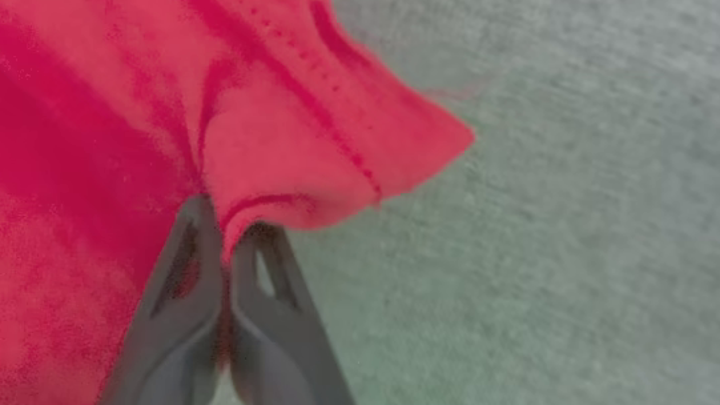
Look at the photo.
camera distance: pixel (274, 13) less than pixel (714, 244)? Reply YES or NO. YES
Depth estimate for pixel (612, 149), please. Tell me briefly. I'd estimate 5.6 inches.
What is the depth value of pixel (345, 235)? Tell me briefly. It's about 5.4 inches away.
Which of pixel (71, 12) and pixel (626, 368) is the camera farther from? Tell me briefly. That's pixel (626, 368).
